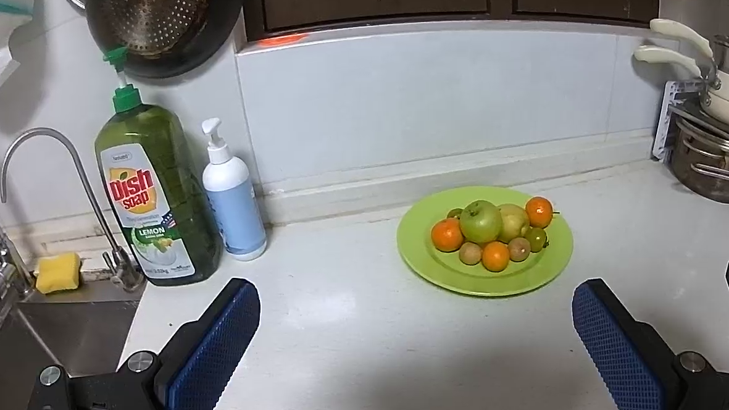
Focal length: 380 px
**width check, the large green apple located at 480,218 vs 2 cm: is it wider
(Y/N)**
Y

